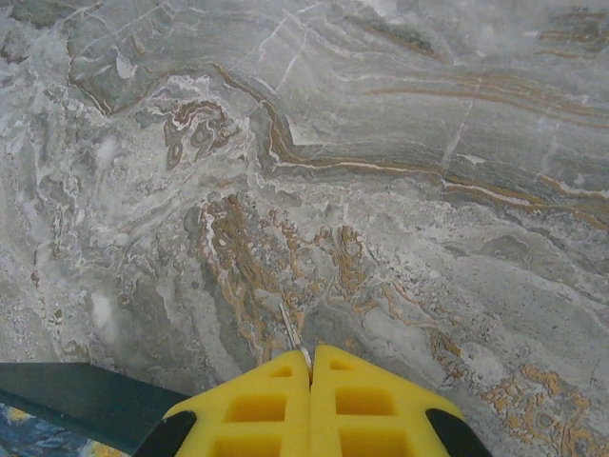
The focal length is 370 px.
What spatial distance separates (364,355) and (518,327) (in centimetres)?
6.0

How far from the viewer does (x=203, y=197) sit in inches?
8.15

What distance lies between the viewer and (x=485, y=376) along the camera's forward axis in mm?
139

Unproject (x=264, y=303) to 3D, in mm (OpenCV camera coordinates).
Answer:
(-20, 35, 176)

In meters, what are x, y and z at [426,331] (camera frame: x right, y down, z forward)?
(0.049, 0.042, 0.150)

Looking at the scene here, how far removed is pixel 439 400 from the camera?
2.62 inches

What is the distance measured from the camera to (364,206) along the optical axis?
0.579ft

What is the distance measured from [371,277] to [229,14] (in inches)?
8.10

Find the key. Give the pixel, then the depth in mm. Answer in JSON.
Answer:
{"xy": [295, 339], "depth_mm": 166}

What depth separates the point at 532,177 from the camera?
158 millimetres

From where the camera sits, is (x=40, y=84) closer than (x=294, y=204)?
No

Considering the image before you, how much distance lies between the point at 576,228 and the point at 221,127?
0.184 metres

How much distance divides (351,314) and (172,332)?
0.091m

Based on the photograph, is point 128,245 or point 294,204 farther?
point 128,245

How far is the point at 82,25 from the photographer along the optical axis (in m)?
0.303

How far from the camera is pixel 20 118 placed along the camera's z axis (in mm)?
285

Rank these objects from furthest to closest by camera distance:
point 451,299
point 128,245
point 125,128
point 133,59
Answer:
point 133,59
point 125,128
point 128,245
point 451,299

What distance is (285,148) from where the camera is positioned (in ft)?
0.660
